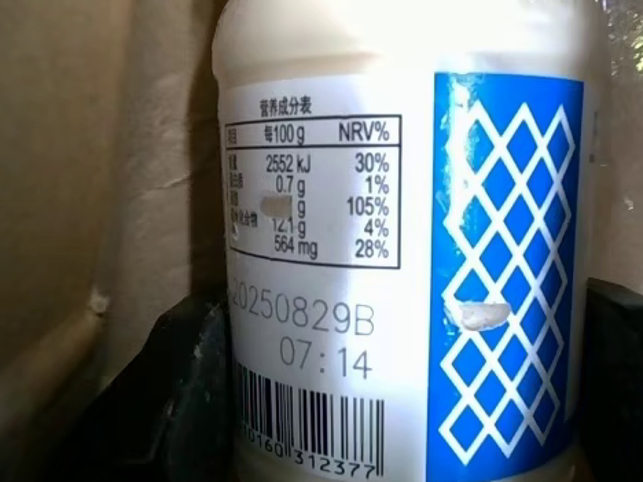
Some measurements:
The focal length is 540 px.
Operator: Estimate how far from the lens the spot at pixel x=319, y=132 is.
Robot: Roughly 6.4 cm
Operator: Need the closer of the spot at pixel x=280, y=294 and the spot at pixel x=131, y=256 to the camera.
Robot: The spot at pixel x=280, y=294
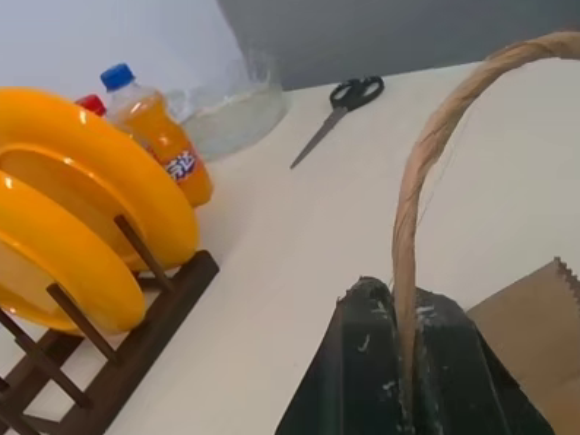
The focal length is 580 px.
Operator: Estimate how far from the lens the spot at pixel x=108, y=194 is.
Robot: Roughly 45.8 cm
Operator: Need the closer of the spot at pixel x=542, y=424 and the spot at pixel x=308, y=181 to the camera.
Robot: The spot at pixel x=542, y=424
